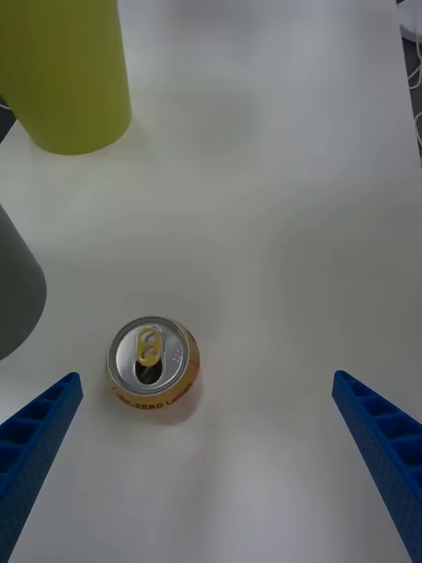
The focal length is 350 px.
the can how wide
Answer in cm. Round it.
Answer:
6
